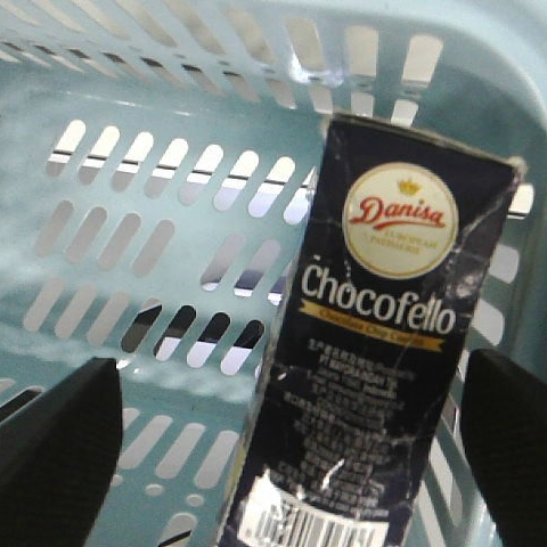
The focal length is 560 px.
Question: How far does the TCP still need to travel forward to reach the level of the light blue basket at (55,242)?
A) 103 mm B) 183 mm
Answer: B)

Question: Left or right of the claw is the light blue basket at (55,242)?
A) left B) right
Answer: A)

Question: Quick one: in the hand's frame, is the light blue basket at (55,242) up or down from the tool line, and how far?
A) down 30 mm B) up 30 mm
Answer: A)

